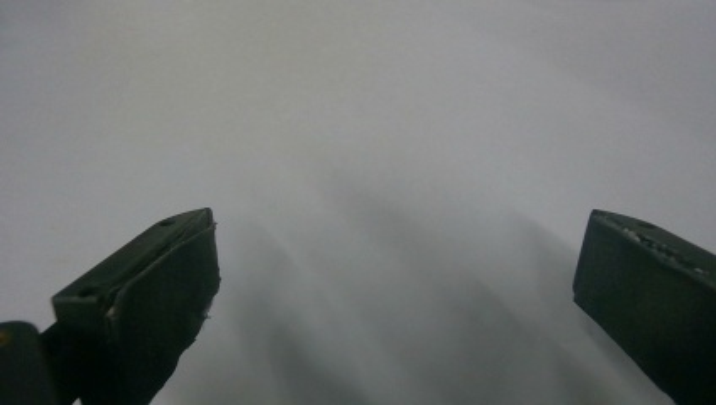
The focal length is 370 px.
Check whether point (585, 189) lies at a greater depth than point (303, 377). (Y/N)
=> Y
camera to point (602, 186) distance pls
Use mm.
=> Maybe 134 mm.
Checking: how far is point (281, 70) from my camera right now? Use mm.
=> Around 178 mm.
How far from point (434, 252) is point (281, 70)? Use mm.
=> Looks like 117 mm.
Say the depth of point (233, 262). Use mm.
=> Depth: 125 mm.
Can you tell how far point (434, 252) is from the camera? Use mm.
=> Depth: 123 mm.
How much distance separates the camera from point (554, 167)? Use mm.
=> 139 mm, roughly.
